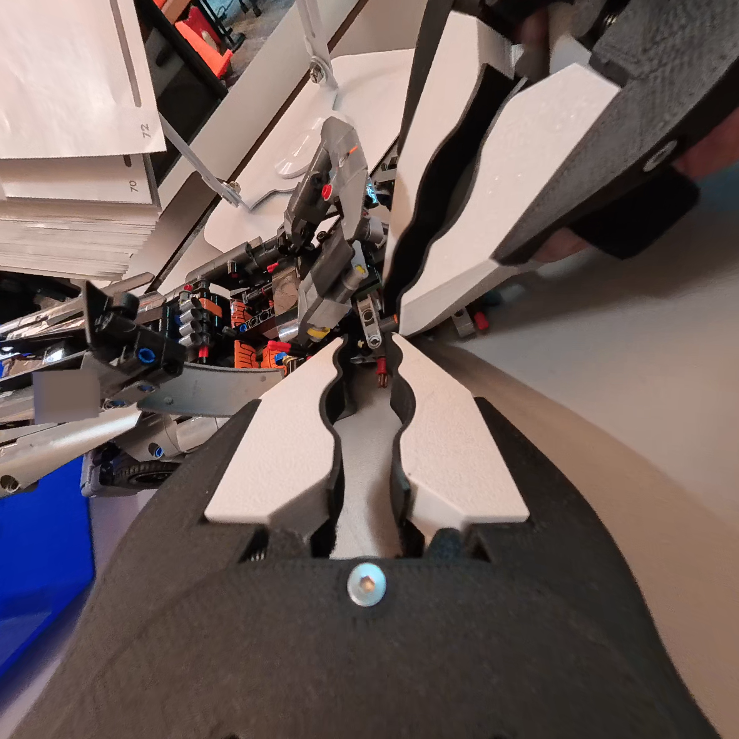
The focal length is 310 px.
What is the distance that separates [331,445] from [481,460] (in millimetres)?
37

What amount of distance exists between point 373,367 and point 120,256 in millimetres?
127

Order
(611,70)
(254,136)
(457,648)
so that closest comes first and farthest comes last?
(457,648), (611,70), (254,136)

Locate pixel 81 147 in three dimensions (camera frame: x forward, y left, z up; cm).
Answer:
(10.1, 9.4, 7.3)

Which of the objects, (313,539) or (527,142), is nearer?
(527,142)

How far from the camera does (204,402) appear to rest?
0.13 m

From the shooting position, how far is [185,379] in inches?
5.11

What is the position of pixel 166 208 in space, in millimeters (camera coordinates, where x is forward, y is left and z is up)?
(389, 255, 202)

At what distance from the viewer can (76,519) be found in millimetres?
238

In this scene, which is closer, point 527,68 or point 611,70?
point 611,70

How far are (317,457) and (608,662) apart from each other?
5.9 centimetres

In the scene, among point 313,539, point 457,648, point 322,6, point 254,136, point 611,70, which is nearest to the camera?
point 457,648

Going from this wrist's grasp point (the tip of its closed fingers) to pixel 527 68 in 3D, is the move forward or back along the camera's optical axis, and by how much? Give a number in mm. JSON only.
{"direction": "back", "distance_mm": 58}

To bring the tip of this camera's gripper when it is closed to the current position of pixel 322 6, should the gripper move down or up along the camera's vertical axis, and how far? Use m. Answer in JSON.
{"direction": "up", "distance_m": 0.424}

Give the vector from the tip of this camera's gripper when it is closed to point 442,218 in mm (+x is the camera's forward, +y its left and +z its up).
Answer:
(-30, -28, 44)

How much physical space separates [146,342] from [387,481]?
115 millimetres

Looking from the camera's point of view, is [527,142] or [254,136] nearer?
[527,142]

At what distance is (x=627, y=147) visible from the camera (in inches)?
2.44

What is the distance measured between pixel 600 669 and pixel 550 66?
13.3 centimetres

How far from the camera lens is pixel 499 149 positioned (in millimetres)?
84

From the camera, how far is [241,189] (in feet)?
1.00

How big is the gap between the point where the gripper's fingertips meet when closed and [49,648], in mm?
316

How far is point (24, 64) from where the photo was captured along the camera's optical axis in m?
0.09

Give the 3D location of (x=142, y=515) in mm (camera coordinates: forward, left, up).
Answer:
(63, 46, -30)

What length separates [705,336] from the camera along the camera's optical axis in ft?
0.38

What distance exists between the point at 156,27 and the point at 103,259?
121.4 centimetres

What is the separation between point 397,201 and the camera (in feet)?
0.41
